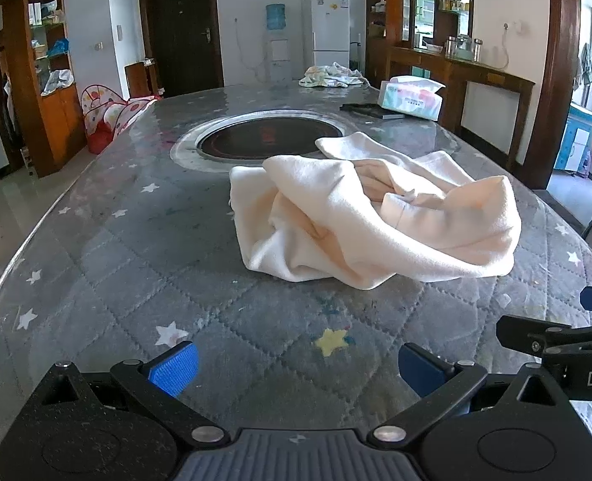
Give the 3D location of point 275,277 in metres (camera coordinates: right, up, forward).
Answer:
(-0.015, -0.027, 0.227)

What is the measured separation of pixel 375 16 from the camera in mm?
3325

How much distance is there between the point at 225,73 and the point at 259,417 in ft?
14.706

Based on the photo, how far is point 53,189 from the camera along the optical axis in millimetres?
2105

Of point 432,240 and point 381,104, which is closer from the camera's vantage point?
point 432,240

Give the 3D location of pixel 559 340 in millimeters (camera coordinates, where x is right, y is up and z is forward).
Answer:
(114, -40, 92)

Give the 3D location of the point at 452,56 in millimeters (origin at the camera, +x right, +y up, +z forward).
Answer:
(1031, 1267, 1634)

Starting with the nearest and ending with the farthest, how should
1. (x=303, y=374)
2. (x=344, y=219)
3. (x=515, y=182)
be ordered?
(x=303, y=374) → (x=344, y=219) → (x=515, y=182)

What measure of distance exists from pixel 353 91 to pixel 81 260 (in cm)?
77.9

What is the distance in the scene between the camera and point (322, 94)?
2.489 feet

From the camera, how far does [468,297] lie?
0.666ft

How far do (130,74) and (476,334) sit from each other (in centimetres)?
407.2

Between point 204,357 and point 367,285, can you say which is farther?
point 367,285

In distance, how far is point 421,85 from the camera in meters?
0.535

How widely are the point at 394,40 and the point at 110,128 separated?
11.436 feet

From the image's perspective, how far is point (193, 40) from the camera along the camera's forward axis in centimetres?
347.6

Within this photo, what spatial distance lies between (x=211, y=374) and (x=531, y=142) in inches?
90.84

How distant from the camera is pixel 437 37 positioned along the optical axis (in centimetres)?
233.3

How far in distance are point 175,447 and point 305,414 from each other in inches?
4.40

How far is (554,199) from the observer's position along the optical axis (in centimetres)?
166.8

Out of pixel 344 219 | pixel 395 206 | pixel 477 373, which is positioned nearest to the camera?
pixel 477 373

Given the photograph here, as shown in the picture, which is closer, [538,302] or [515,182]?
[538,302]

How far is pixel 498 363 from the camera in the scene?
0.157 m
